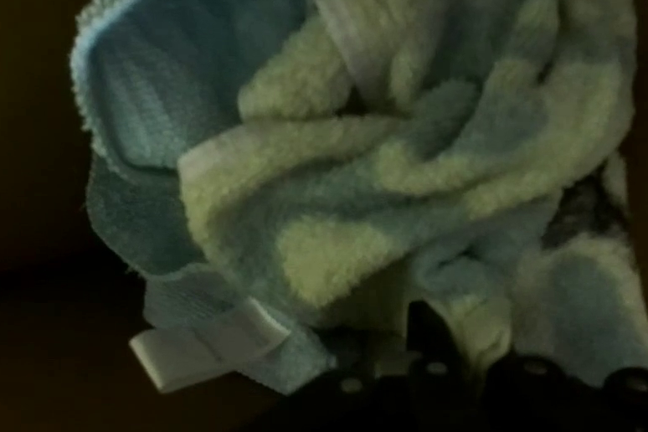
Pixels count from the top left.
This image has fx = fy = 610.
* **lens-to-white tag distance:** 16 cm
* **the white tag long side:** 4 cm
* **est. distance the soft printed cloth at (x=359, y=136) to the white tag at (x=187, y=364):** 7 cm
